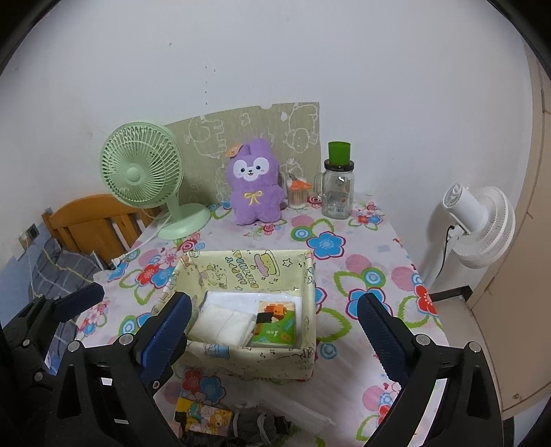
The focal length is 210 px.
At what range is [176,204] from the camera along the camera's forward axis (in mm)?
541

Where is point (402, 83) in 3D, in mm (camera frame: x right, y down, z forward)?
(360, -429, 396)

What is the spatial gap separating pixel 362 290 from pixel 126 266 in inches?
21.69

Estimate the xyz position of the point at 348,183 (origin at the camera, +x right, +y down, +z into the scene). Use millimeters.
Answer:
(173, -120, 461)

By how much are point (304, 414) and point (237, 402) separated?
0.087 m

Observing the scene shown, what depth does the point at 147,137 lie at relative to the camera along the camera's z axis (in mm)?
342

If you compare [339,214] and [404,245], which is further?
[404,245]

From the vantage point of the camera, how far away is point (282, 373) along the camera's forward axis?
8.38 inches

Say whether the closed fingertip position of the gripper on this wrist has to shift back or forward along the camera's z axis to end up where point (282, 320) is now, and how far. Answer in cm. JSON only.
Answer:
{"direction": "forward", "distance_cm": 14.4}

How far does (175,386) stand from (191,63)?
0.719m

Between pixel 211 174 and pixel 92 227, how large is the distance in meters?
0.676

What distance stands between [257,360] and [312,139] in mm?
538

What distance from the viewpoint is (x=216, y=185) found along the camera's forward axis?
24.96 inches

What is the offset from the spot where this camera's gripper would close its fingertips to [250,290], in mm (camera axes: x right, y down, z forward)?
(-39, 54, 209)

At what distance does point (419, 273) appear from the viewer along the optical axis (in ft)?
2.674

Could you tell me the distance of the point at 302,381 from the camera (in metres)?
0.228

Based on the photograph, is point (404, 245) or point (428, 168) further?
point (404, 245)

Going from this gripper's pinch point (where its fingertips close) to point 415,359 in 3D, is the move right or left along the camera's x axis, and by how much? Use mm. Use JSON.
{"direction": "right", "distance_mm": 52}

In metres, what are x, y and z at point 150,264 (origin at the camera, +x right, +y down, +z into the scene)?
(-0.300, 0.070, 0.452)

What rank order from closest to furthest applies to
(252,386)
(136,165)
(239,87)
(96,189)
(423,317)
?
(252,386) < (423,317) < (136,165) < (239,87) < (96,189)

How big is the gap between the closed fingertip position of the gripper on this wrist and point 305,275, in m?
0.142

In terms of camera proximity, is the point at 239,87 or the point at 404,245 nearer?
the point at 239,87

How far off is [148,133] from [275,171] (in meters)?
0.317

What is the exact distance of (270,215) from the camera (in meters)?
0.522

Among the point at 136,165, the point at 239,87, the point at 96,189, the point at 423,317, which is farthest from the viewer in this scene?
the point at 96,189

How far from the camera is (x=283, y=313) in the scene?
0.283m

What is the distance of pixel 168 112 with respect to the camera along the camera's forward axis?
491 millimetres
